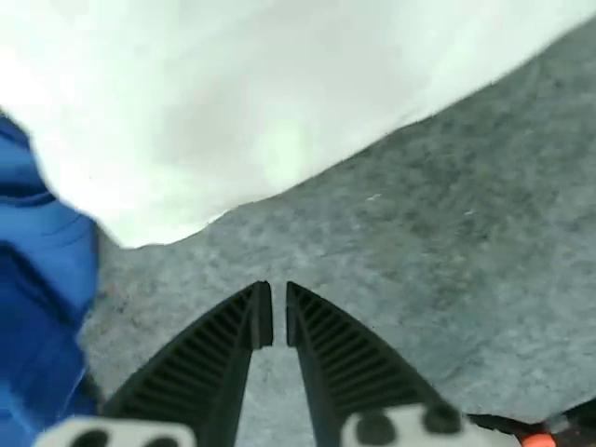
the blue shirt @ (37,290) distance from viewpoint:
146 millimeters
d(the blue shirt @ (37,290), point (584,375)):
262 millimeters
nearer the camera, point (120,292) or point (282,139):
Point (282,139)
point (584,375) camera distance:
224 millimeters
